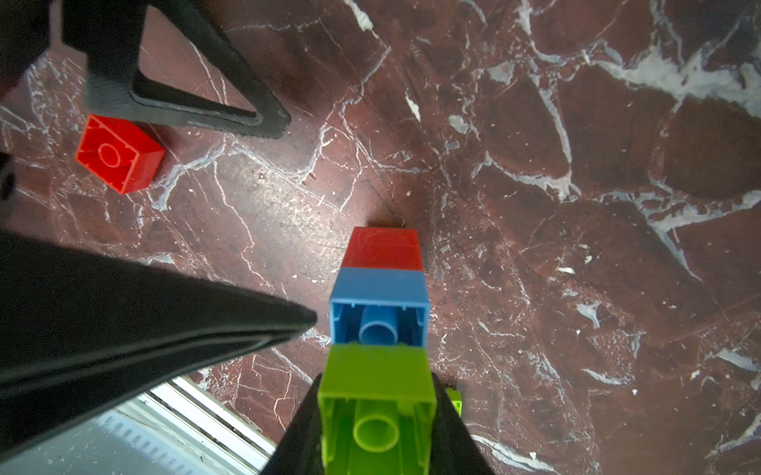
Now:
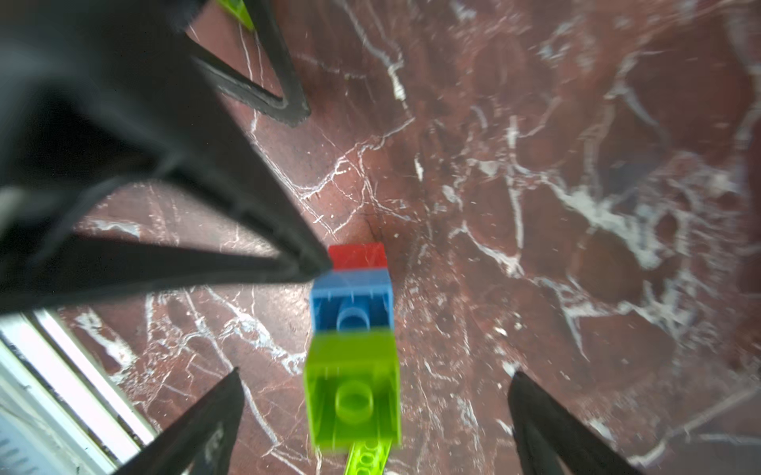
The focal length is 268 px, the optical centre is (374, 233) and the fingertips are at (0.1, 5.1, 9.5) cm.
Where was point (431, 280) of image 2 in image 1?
[463, 233]
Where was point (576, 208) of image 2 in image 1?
[645, 83]
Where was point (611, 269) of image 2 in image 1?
[719, 152]
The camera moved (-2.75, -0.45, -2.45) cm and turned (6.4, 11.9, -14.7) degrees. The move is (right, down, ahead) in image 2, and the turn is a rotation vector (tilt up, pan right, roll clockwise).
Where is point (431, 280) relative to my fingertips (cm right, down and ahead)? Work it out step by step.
Match in image 1: (463, 233)
Lens distortion: small
Without the rotation = (463, 233) rotated by (-6.4, -11.9, 14.7) degrees = (399, 277)
Shift in x = 399 − 431 = -32 px
Pixels from centre = 399 − 374 = 25 px
Depth = (focal length × move right − pixels from centre × move ahead) / shift = (268 × (-2.75) − 25 × (-2.45)) / (-32) = (-737 − (-61.25)) / (-32) = -675.75 / (-32) = 21.1 cm
Right of the camera ≈ 4.5 cm
Down from the camera ≈ 3.5 cm
From the fingertips = (right, down, depth) − fingertips = (4.5, 3.5, 21.1) − (0.1, 5.1, 9.5) = (4.4, -1.6, 11.6) cm
Would closing now pinch that exact spot? no
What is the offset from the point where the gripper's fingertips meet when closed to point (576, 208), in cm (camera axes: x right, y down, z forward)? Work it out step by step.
Match in image 1: (645, 83)
Lens distortion: small, but non-square pixels can throw off triangulation
Estimated depth ≈ 20.0 cm
Right of the camera = (x − centre x) × depth / focal length = (576 − 374) × 20.0 / 268 = 15.1 cm
Down from the camera = (y − centre y) × depth / focal length = (208 − 233) × 20.0 / 268 = -1.9 cm
From the fingertips = (right, down, depth) − fingertips = (15.1, -1.9, 20.0) − (0.1, 5.1, 9.5) = (15.0, -7.0, 10.5) cm
Would closing now pinch that exact spot? no
